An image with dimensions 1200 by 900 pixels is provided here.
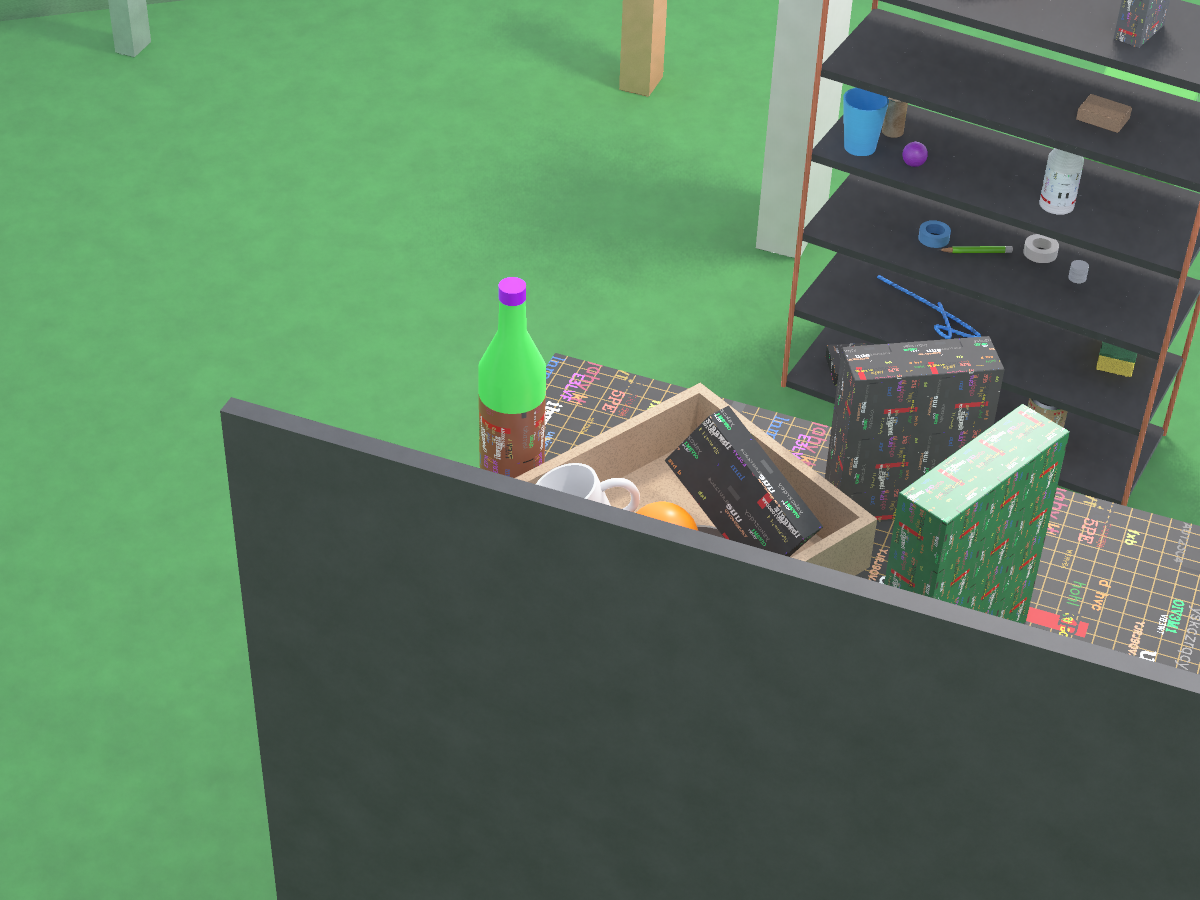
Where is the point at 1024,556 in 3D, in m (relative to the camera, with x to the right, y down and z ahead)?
(0.452, 0.113, 2.273)

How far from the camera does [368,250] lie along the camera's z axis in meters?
4.034

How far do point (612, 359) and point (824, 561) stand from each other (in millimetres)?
1495

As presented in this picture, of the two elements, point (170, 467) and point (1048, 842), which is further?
point (170, 467)

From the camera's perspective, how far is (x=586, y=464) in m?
2.471

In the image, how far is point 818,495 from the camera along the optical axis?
2.433 meters

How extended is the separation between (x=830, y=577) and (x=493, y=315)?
2.238m

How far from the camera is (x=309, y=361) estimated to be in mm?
3781

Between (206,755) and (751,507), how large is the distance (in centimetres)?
110.8

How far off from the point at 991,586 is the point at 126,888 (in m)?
1.334

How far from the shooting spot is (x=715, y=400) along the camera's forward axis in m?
2.532

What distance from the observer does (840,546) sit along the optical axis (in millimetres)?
2364

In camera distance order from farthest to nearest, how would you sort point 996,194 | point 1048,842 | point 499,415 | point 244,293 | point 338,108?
point 338,108 → point 244,293 → point 996,194 → point 499,415 → point 1048,842

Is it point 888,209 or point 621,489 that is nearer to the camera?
point 621,489

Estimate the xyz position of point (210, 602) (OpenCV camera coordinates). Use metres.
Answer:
(-0.608, 0.238, 3.329)

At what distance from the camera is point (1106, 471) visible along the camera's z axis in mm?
3600

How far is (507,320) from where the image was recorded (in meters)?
2.330
